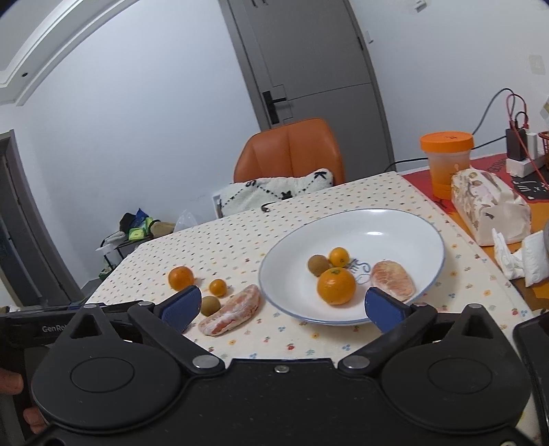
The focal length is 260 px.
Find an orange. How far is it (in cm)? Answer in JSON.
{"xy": [336, 287], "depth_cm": 23.6}
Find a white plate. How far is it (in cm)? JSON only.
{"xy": [374, 236], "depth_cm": 32.3}
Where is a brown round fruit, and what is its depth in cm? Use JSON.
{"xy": [210, 305], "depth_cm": 28.9}
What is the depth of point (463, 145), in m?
0.318
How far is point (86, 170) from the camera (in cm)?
174.4
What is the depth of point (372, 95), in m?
1.548
